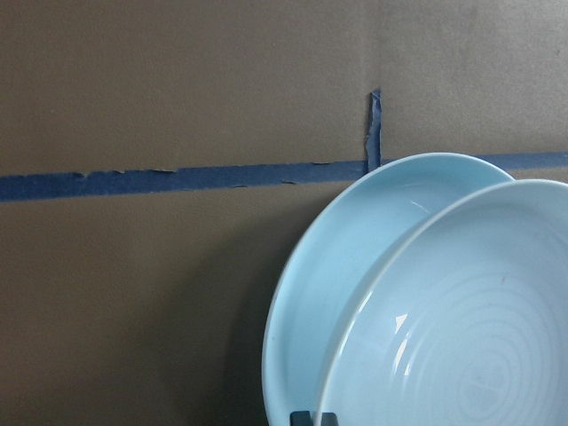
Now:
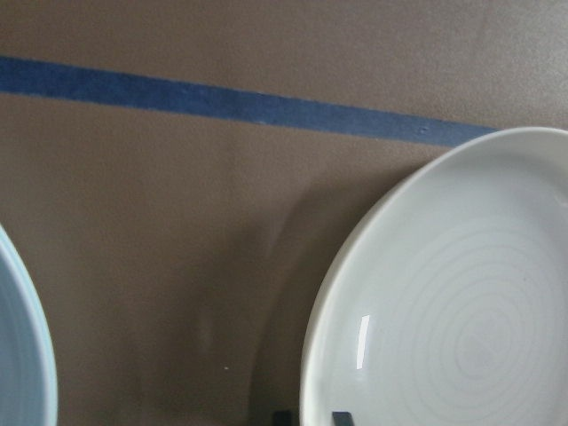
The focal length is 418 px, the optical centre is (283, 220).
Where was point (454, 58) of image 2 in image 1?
out of view
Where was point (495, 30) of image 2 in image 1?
out of view
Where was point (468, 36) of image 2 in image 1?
out of view
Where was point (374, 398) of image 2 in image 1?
out of view
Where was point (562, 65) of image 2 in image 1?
out of view
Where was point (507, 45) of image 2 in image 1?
out of view
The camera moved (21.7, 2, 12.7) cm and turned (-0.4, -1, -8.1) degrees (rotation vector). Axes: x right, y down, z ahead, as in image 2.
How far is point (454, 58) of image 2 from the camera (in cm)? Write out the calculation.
Same point in image 1: out of view, so can't triangulate
Depth ≈ 16.1 cm
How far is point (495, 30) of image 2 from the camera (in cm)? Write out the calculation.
Same point in image 1: out of view, so can't triangulate
Depth ≈ 16.6 cm
